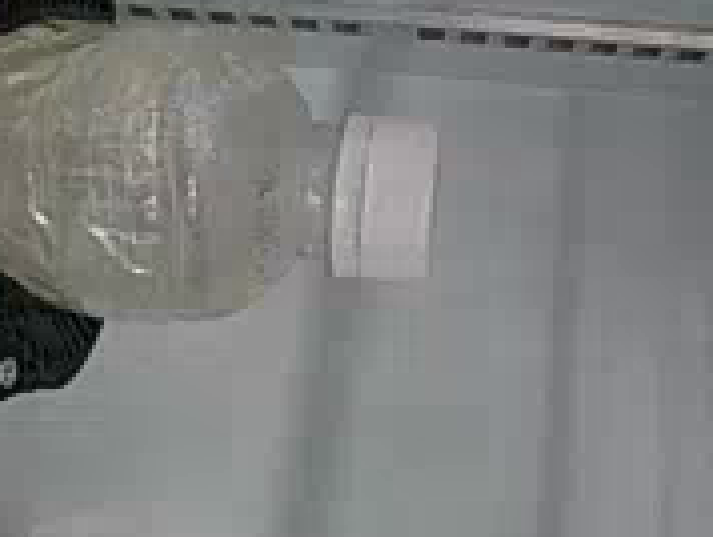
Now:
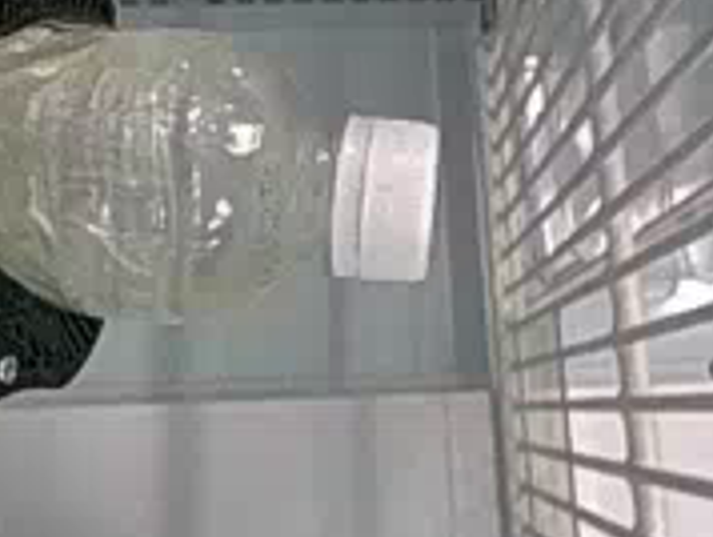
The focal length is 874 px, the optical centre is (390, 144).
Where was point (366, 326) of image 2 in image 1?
out of view
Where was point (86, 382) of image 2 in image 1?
out of view
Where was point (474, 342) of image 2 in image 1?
out of view
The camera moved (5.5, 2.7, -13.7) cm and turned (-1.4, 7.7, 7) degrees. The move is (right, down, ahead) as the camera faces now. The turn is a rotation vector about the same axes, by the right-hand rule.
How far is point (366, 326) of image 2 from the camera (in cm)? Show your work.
Match in image 1: out of view, so can't triangulate
Depth by eye ≈ 41.7 cm
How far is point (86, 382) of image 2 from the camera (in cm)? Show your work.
Match in image 1: out of view, so can't triangulate
Depth by eye ≈ 40.0 cm
